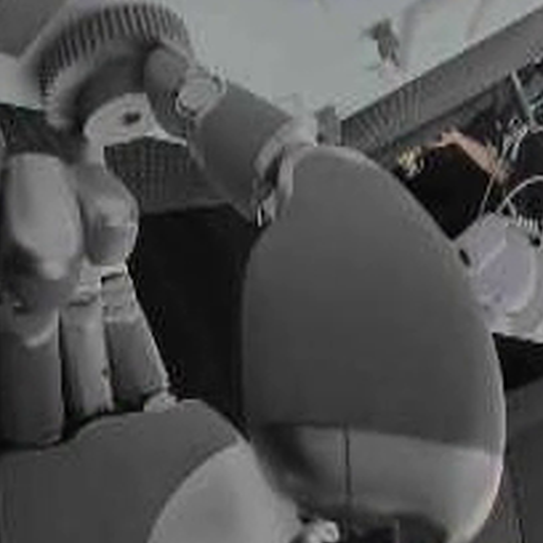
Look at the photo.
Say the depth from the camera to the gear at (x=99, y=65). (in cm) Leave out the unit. 9.7
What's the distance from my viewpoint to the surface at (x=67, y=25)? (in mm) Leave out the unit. 88
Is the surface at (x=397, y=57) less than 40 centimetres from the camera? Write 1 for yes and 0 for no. 1
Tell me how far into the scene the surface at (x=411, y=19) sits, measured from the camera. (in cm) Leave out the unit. 18.8
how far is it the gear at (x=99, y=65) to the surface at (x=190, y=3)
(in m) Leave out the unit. 0.037
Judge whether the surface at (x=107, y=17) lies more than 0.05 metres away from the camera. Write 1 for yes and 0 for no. 1
